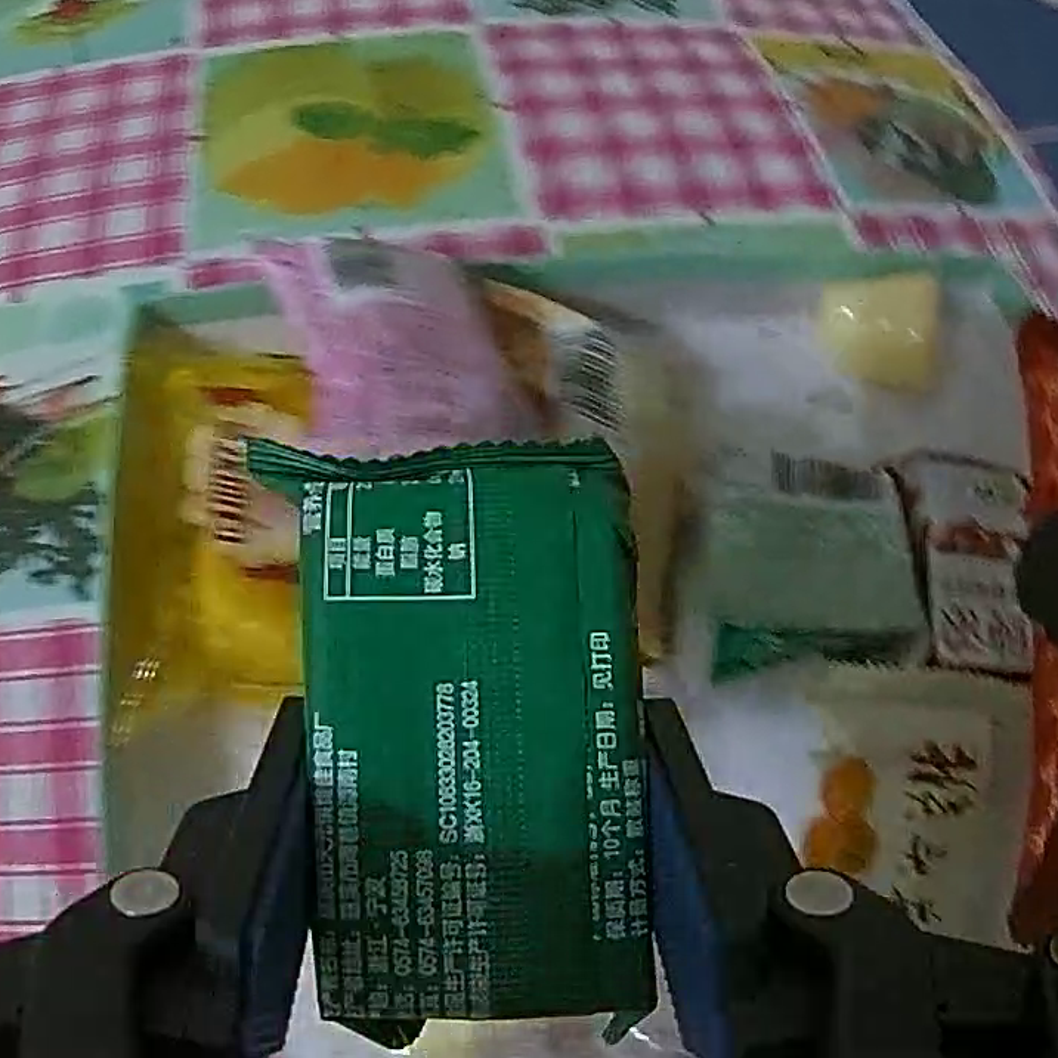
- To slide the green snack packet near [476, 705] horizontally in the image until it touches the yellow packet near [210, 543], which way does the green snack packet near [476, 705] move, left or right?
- Left.
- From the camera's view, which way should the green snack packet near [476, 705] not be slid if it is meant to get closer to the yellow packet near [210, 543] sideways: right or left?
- Right.
